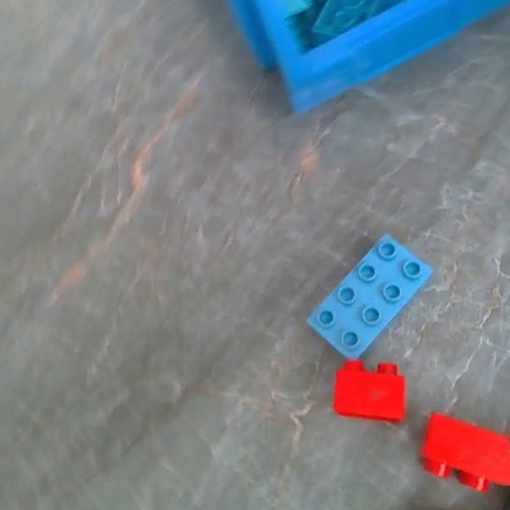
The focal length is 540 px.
For the blue lego at <389, 274> to be deleted by the crop, which half of the frame should be trimmed off, left or right? Answer: Right.
In pixel coordinates where y counts downward from the top row, which of the blue lego at <389, 274> or the red lego at <365, 394> has the larger y value? Answer: The red lego.
